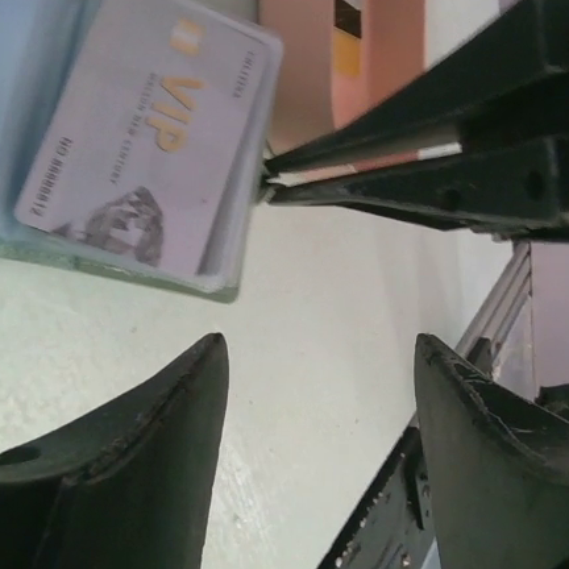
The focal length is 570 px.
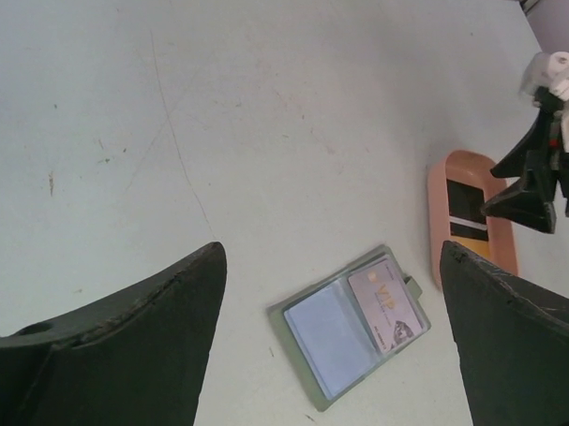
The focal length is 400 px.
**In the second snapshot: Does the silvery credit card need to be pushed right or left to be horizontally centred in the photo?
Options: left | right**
left

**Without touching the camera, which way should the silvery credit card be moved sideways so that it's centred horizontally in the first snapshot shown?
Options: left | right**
right

